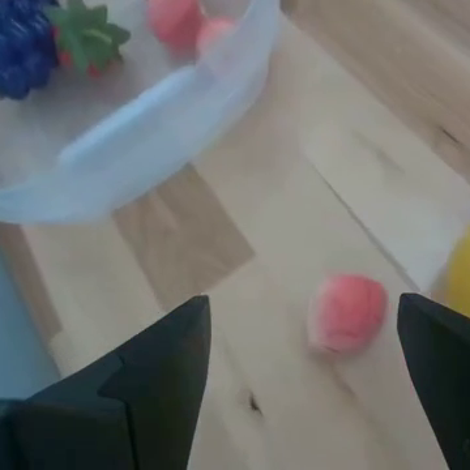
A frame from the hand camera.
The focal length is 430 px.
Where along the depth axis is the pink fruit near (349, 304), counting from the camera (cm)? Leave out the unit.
14.3
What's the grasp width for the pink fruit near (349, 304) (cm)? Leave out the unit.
2.5
